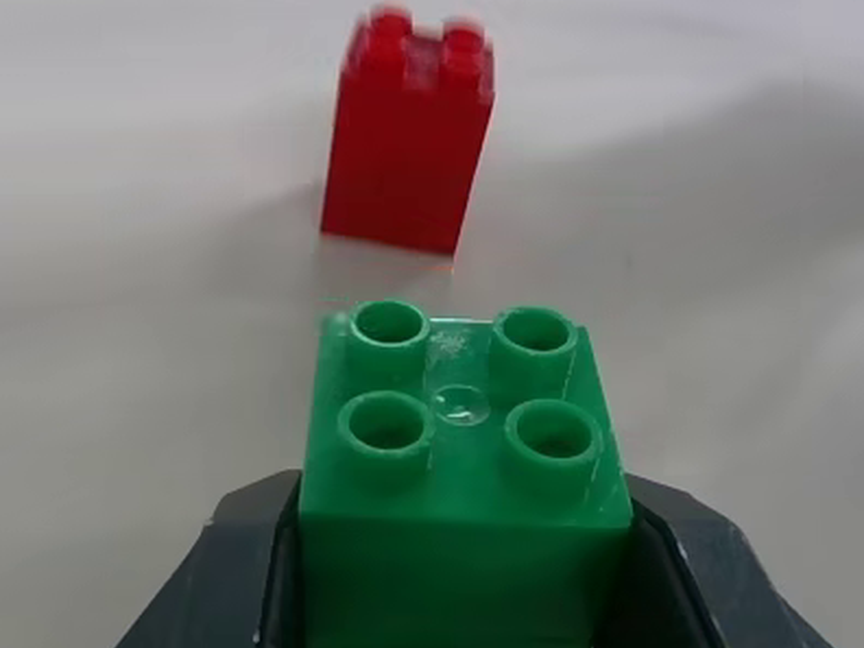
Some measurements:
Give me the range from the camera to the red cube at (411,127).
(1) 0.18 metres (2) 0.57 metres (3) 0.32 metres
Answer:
(1) 0.18 metres
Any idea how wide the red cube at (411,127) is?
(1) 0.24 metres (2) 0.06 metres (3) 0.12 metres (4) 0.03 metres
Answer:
(4) 0.03 metres
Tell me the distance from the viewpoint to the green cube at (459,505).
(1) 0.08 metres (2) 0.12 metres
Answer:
(1) 0.08 metres
